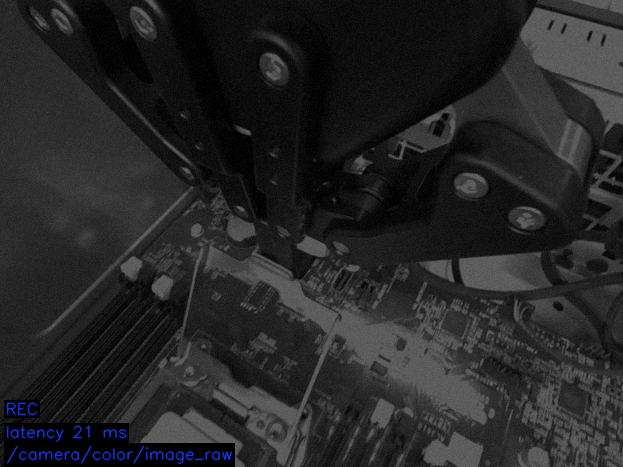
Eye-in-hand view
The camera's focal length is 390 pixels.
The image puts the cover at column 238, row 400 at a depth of 6.5 in.
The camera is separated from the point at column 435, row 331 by 7.5 in.
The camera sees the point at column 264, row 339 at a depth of 7.4 in.
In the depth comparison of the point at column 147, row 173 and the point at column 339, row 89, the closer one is the point at column 339, row 89.
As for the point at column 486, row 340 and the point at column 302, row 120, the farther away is the point at column 486, row 340.
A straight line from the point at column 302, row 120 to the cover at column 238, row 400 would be 5.4 in long.
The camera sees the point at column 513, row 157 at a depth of 2.5 in.
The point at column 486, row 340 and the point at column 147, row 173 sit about 7.9 in from each other.
